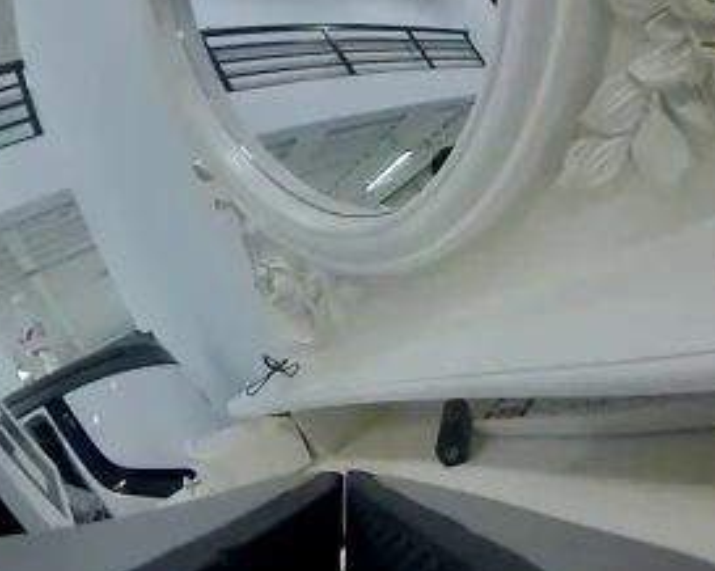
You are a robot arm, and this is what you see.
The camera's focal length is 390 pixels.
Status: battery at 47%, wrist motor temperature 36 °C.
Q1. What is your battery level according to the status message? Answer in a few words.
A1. 47%

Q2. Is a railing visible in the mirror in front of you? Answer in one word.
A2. Yes

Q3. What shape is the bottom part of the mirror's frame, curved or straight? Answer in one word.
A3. Curved

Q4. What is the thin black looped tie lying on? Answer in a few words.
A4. The white ledge

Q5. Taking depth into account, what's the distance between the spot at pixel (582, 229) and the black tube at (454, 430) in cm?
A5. 17.4

